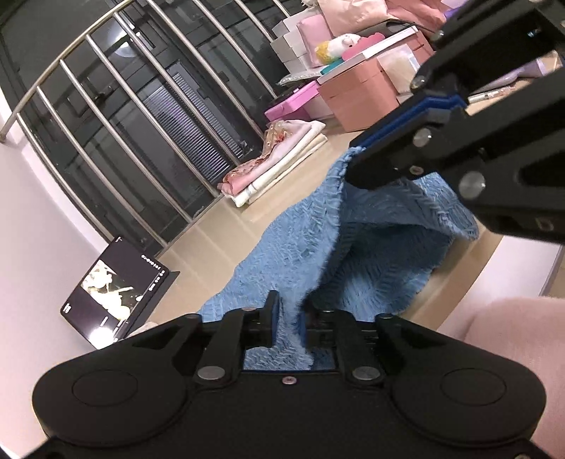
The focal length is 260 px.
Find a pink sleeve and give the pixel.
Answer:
(512, 335)

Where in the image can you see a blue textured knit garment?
(300, 240)

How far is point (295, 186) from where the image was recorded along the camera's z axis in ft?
1.65

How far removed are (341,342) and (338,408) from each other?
0.091 feet

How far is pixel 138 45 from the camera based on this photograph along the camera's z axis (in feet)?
1.98

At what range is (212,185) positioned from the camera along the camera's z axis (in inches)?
34.22

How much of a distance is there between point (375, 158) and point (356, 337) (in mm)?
60

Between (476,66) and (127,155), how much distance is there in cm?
96.2

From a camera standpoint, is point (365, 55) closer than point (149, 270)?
Yes

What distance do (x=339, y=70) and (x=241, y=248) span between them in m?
0.39

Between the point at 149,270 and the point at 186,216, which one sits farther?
the point at 186,216

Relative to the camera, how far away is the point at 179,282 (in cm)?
51.6

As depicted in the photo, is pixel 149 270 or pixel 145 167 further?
pixel 145 167

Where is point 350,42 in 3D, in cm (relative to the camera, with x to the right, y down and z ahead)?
(12.4, -39.7, 43.0)

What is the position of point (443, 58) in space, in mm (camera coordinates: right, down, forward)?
(51, -58, 61)

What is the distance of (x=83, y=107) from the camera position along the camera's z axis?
24.84 inches

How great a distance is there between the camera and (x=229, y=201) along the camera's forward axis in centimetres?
75.8

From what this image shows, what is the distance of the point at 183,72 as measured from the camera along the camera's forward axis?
30.14 inches

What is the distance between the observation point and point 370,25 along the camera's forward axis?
438mm
